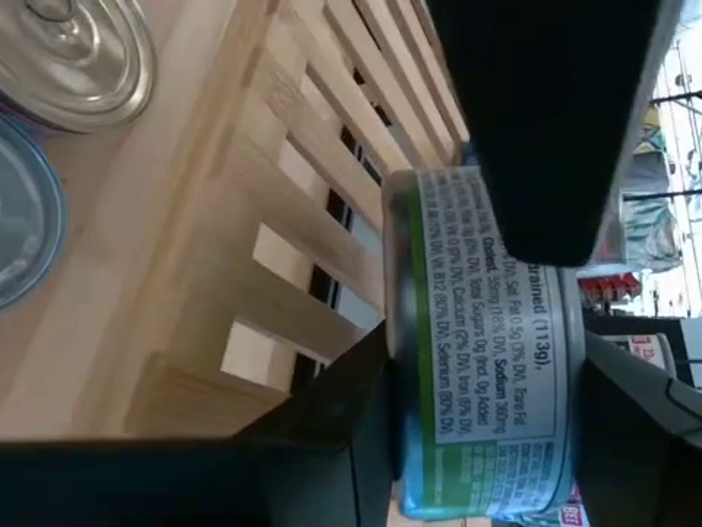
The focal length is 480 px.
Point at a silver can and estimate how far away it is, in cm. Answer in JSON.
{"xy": [486, 334], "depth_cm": 8.7}
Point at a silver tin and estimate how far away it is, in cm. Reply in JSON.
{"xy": [53, 56], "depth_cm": 19.2}
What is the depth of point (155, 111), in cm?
28.3
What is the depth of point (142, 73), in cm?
22.7
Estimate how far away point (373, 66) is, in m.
0.184
